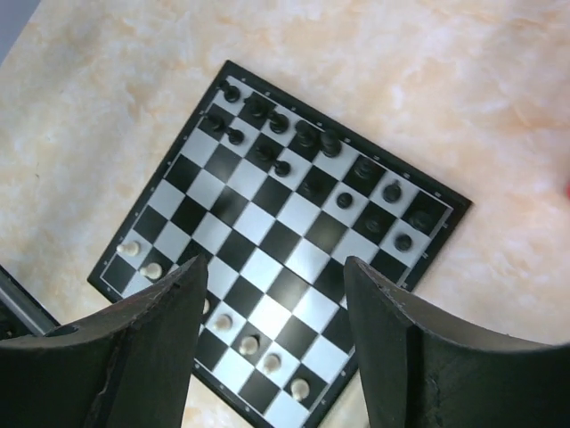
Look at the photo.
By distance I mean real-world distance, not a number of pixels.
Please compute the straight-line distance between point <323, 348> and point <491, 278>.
16.3 cm
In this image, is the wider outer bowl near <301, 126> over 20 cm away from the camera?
no wider outer bowl visible
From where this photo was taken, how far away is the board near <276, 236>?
33.7 cm
